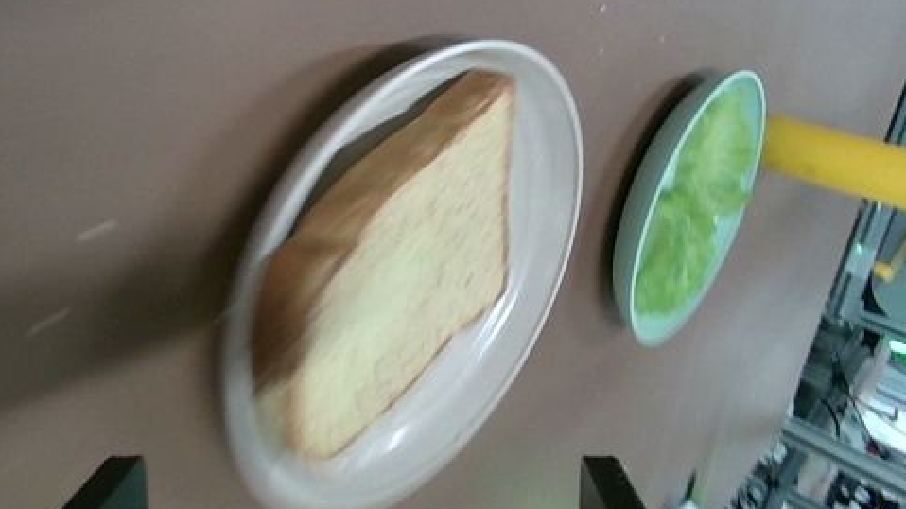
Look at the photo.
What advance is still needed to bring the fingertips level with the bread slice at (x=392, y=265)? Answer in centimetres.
About 9.0 centimetres
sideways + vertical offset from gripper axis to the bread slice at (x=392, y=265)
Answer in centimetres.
0.3 centimetres to the right and 3.0 centimetres up
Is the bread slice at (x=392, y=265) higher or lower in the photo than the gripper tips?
Higher
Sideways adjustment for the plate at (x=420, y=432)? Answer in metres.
0.014 metres to the right
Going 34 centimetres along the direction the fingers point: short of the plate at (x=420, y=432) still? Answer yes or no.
No
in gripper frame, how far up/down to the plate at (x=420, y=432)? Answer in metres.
0.064 metres down
